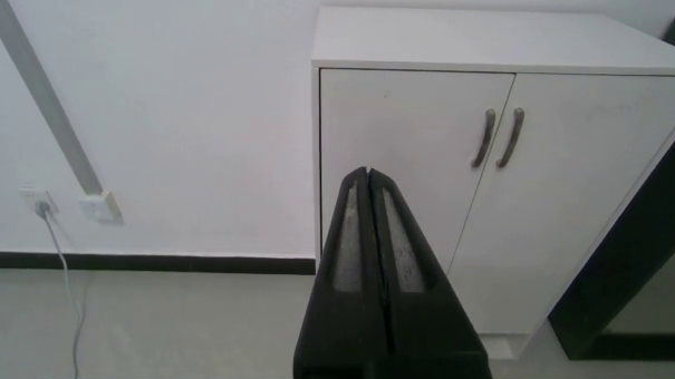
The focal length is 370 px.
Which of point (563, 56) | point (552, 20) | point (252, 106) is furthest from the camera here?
point (252, 106)

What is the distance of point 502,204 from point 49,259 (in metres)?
1.156

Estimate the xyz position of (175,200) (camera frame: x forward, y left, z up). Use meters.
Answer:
(0.877, 0.387, -0.026)

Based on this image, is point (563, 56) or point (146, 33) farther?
point (146, 33)

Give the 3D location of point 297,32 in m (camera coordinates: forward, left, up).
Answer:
(0.641, 0.070, 0.272)

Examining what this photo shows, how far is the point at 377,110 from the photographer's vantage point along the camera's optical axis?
1.456 feet

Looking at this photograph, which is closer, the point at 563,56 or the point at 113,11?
the point at 563,56

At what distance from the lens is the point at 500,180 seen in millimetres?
520

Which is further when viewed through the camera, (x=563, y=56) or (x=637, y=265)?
(x=637, y=265)

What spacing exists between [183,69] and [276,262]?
0.549 metres

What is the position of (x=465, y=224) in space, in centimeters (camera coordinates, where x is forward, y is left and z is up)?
(57.8, -20.2, -5.6)

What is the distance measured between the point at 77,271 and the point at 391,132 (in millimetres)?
1032

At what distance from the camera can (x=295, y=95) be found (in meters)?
0.711

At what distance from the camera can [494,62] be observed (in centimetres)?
41.2

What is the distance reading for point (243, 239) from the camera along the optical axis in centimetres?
96.3

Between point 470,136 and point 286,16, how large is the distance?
0.375 metres

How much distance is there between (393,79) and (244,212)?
23.27 inches

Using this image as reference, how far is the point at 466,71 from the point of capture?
1.377 ft

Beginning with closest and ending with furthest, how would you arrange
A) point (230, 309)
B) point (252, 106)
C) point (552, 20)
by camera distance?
point (552, 20), point (252, 106), point (230, 309)

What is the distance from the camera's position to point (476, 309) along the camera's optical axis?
72.9cm

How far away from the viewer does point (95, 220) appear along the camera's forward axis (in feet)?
3.013

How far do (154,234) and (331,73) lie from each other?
0.758 m

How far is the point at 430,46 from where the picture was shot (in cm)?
45.0
